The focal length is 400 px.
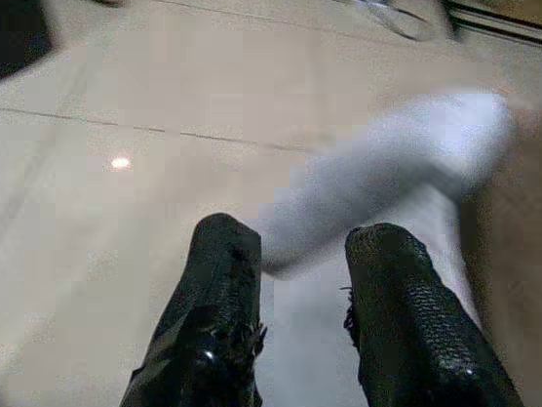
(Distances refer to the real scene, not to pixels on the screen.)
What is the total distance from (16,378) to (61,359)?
0.175ft

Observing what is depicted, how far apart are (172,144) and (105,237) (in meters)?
0.248

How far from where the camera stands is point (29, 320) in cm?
55.2

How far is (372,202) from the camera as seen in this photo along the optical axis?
42.0 centimetres

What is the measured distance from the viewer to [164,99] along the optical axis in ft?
2.905

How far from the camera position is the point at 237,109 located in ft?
2.948

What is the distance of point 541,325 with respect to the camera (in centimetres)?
24.8

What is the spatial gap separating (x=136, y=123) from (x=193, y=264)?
823 mm

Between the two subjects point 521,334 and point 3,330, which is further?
point 3,330

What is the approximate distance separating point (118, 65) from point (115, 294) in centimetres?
58.5

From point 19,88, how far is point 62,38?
0.195 meters

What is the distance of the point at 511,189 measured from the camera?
32.9 cm

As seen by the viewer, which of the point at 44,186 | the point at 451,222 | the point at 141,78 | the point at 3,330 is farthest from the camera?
the point at 141,78

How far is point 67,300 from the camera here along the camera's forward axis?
576 mm

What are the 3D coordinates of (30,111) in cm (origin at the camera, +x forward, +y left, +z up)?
(81.7, 49.4, 18.9)

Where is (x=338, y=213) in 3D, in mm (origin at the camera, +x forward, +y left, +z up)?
(472, -81, -12)

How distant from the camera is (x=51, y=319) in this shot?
0.557 metres

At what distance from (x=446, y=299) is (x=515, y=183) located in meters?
0.316

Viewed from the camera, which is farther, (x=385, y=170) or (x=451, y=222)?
(x=385, y=170)

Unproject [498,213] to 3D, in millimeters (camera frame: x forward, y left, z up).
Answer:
(322, -186, -8)

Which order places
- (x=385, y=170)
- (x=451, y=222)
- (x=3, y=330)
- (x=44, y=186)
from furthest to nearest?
(x=44, y=186) → (x=3, y=330) → (x=385, y=170) → (x=451, y=222)

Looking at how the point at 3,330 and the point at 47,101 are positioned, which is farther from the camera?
the point at 47,101

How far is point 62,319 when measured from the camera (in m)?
0.559
